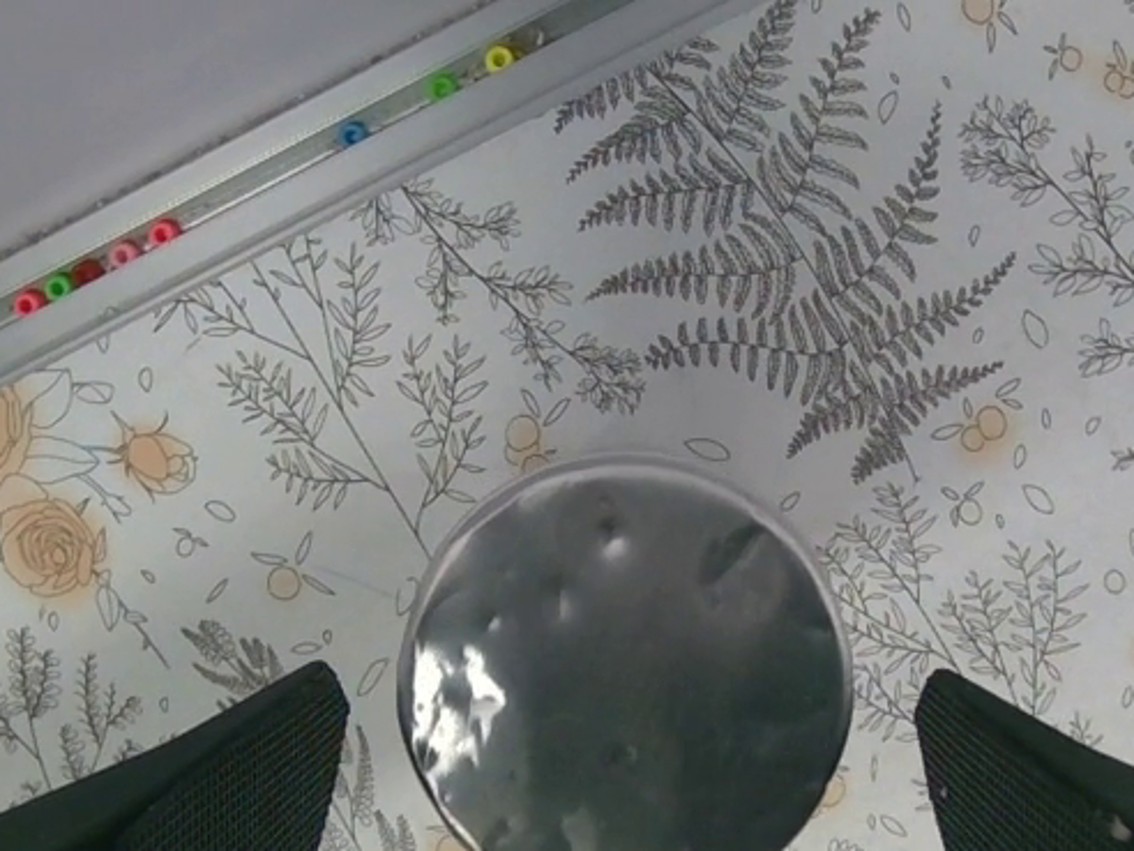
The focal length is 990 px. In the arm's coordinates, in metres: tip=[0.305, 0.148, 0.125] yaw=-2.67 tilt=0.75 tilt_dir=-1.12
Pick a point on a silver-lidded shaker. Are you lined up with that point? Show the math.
Silver-lidded shaker: pixel (623, 676)
Spot straight below the gripper: (633, 684)
Error right in the picture ≈ -0.001 m
Error up in the picture ≈ 0.009 m
Picture right, in the arm's axes = (cos(yaw), sin(yaw)) = (cos(-2.67), sin(-2.67)) = (-0.891, -0.454)
Picture up, in the arm's axes = (-sin(yaw), cos(yaw)) = (0.454, -0.891)
Move = error right × picture right + error up × picture up = -0.001 × (-0.891, -0.454) + 0.009 × (0.454, -0.891) = (0.005, -0.008) m
Goal = tip + move = (0.305, 0.148) + (0.005, -0.008) = (0.310, 0.140) m
Length of the move = √(0.005² + (-0.008)²) = 0.009 m
Lined up (within 0.02 m)? 0.009 < 0.02, so yes
